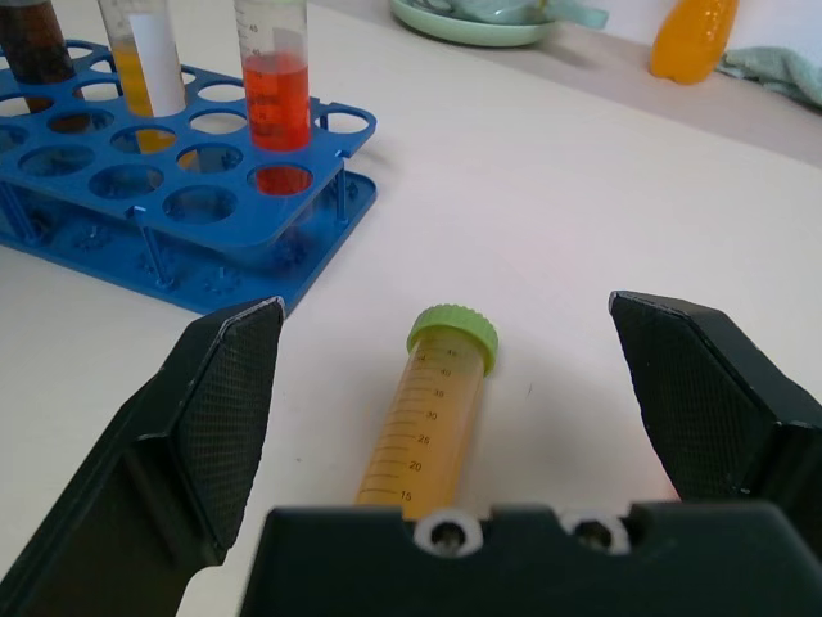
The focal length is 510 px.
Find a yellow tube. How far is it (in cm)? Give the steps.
Pixel: (430, 409)
Endpoints: (393, 399), (474, 426)
Apparent size = sqrt((474 - 393)**2 + (426 - 399)**2) = 85 px
True size ~ 3.0 cm
Depth = focal length * true size / apparent size = 510 * 3.0 / 85 = 18.0 cm
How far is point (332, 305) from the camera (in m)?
0.233
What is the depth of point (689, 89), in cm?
51.6
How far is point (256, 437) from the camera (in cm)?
8.5
